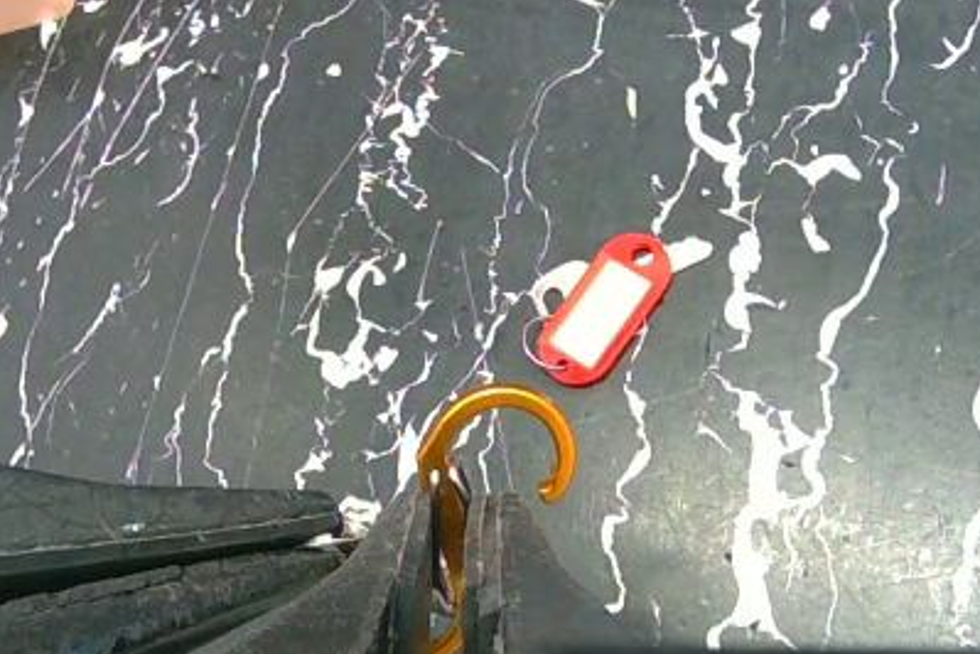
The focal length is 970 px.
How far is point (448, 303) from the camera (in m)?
0.292
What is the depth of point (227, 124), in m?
0.328
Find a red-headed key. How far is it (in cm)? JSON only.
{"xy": [595, 323], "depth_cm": 27.4}
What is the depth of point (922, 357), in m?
0.254
